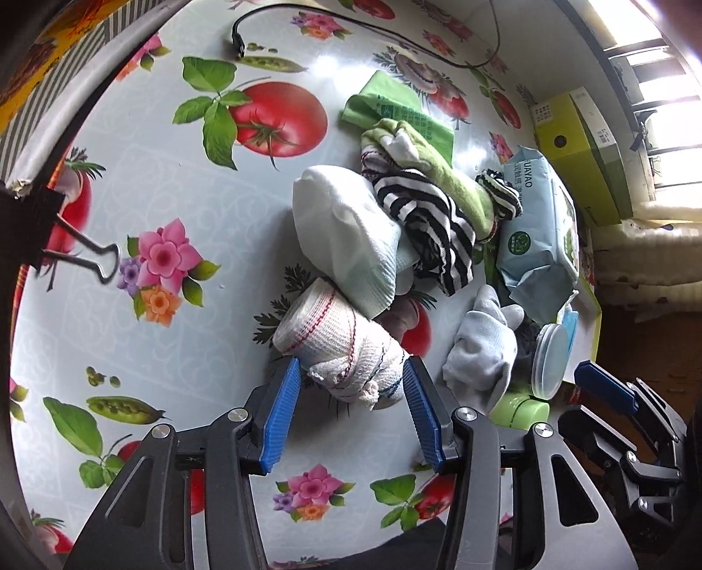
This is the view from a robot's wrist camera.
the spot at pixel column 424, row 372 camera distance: 4in.
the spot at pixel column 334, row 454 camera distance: 6in.
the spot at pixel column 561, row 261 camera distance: 7in.
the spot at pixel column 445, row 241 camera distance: 5in.
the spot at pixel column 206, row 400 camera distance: 5in.
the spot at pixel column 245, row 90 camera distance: 5in.
